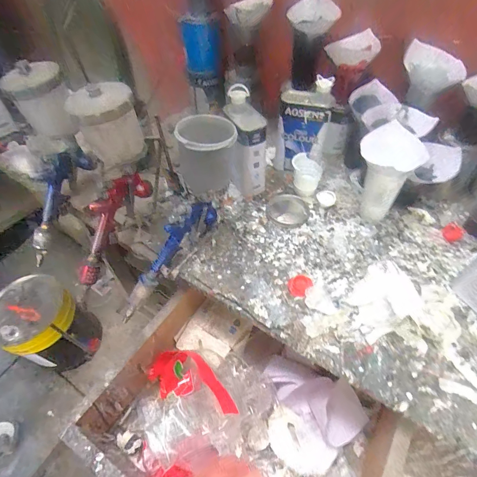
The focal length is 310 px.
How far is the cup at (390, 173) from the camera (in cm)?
62.3
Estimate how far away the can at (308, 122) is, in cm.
72.9
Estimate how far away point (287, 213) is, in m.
0.71
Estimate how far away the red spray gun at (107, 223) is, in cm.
62.1
